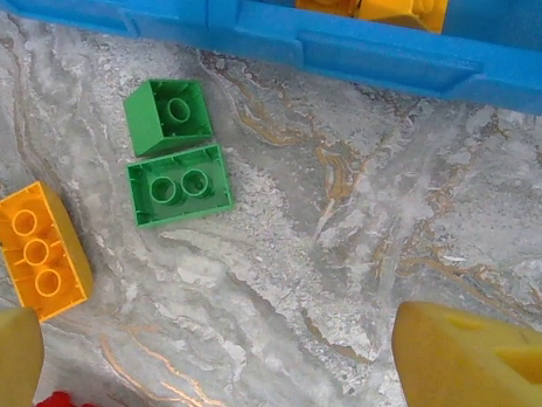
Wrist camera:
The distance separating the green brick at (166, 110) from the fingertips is 15 centimetres.
